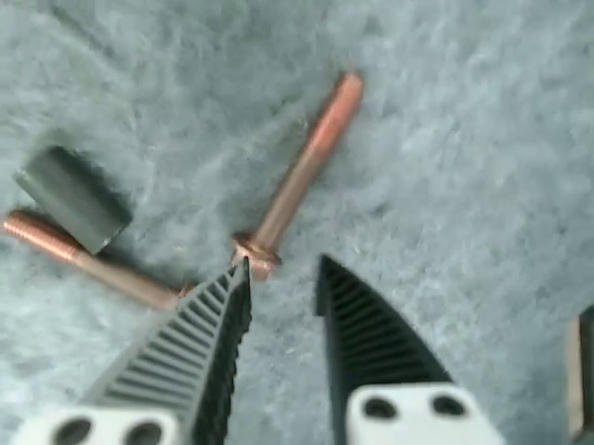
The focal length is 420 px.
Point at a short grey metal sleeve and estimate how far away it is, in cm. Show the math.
Position in the image: (70, 196)
Edge pixels: (35, 156), (115, 236)
Apparent size = √((115 − 35)² + (236 − 156)²) = 113 px
Actual size ≈ 3.6 cm
Depth = focal length × actual size ÷ apparent size = 420 × 3.6 ÷ 113 = 13.4 cm
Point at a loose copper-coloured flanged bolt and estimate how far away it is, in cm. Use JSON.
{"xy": [303, 175], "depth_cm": 13.8}
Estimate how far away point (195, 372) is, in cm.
8.5
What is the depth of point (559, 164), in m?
0.136
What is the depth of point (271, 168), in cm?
13.9
